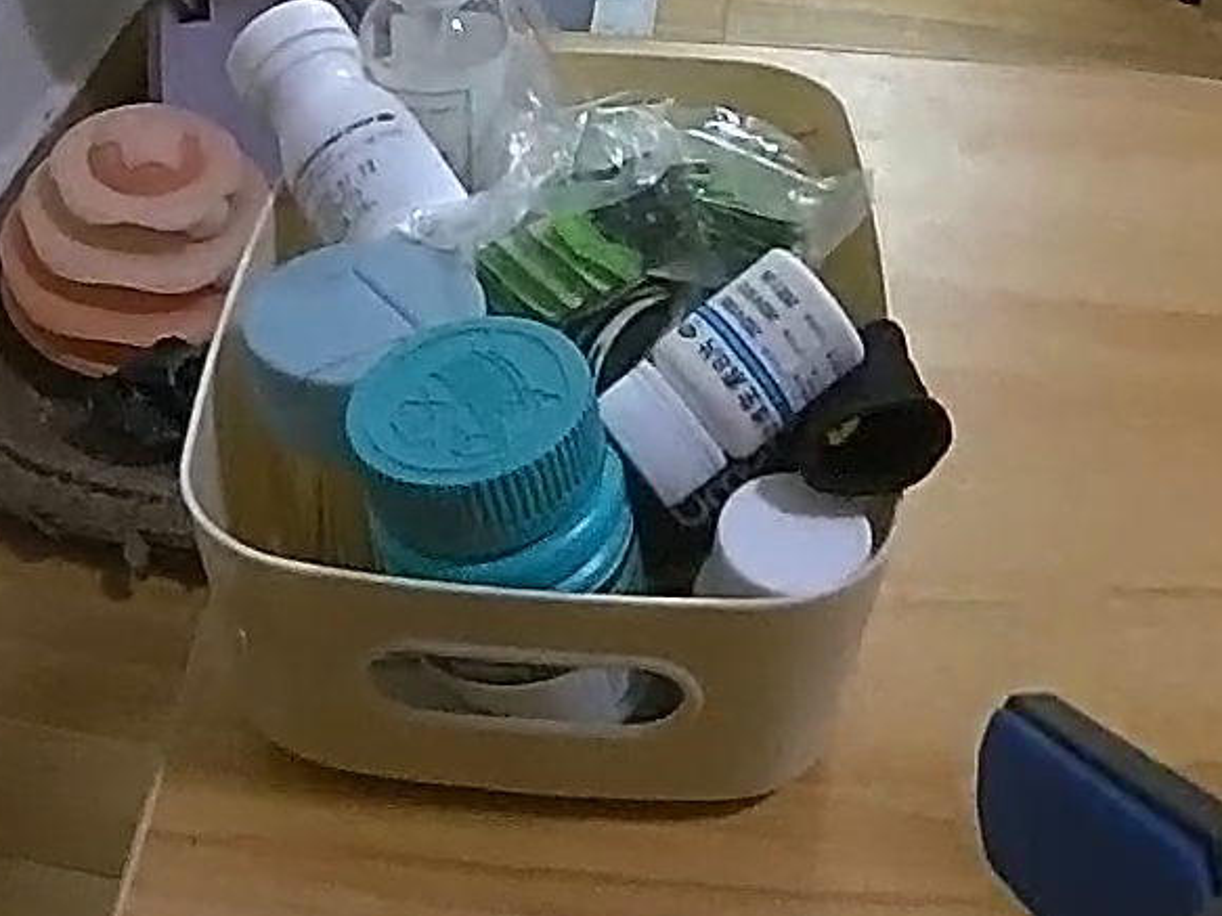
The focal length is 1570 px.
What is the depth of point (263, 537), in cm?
32.8
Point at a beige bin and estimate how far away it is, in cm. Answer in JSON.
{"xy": [319, 634], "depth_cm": 28.9}
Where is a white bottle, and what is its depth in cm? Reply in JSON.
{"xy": [437, 36], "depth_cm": 38.5}
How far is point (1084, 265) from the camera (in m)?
0.468
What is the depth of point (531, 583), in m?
0.273
